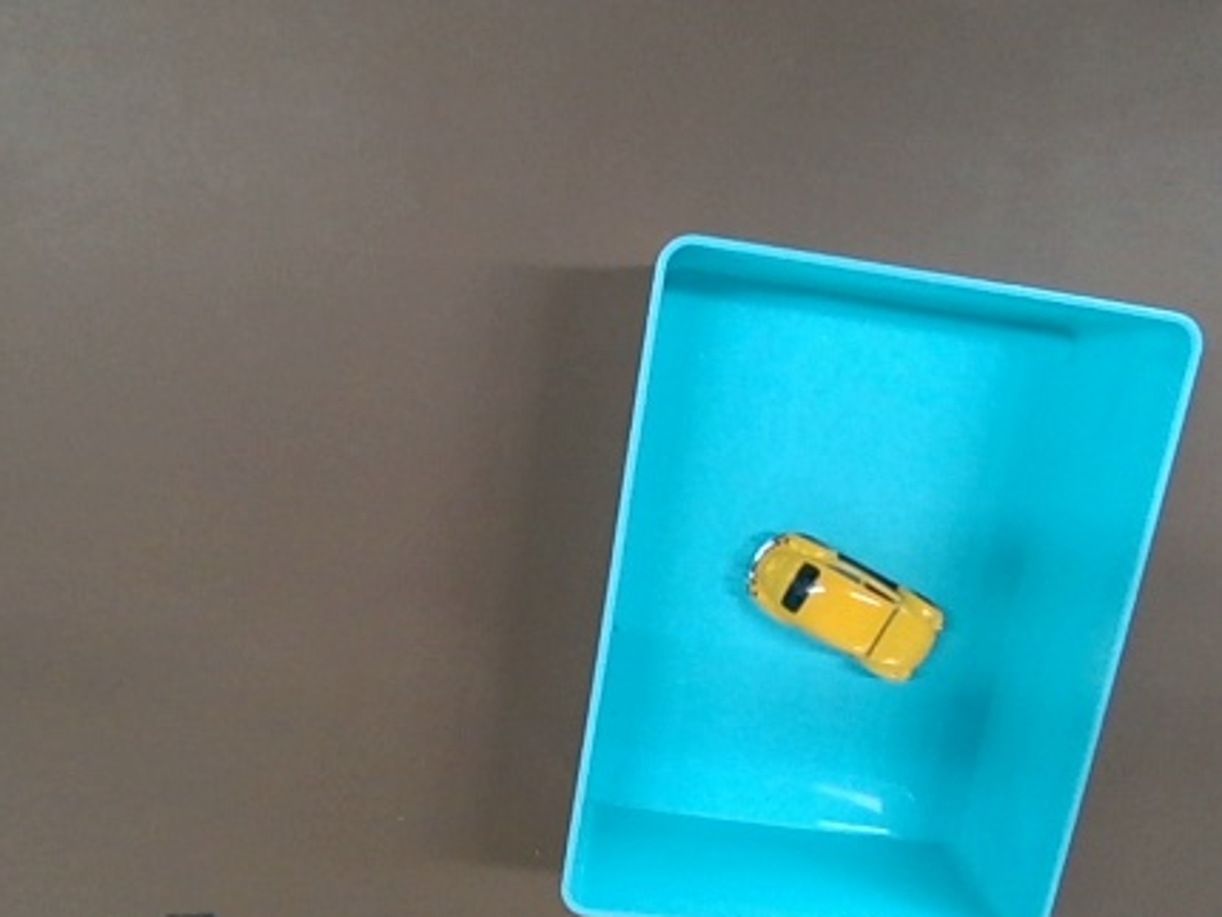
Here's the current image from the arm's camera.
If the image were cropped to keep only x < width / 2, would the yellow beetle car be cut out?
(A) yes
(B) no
A
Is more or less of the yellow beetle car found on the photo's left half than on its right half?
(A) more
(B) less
B
